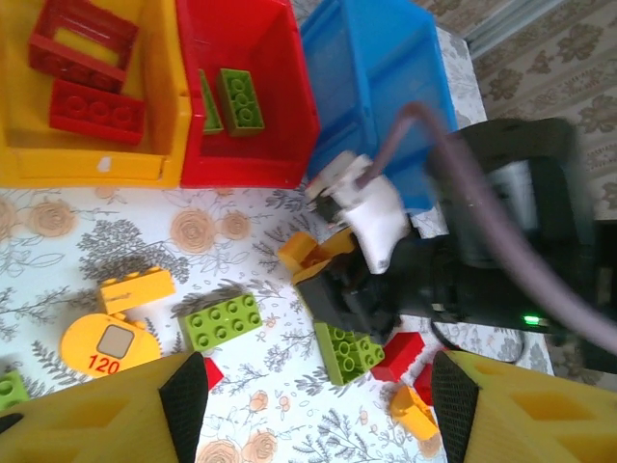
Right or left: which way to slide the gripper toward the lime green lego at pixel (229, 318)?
Left
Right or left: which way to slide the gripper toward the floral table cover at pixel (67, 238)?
Left
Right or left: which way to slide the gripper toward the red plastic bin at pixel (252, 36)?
Left
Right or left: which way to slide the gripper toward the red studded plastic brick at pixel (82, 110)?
Left
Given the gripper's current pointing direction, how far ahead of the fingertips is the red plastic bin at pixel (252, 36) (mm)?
~377 mm
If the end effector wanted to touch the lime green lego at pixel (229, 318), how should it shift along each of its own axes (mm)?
Left: 71 mm, down: 132 mm, forward: 183 mm
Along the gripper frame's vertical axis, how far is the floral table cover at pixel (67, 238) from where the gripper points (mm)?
Down: 54 mm
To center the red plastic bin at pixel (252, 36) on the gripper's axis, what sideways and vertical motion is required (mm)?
Left: 66 mm, up: 86 mm
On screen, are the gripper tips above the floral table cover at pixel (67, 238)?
No
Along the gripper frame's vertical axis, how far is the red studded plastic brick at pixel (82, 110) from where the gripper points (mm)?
Up: 32 mm
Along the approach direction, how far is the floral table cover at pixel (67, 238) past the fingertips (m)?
~0.179 m
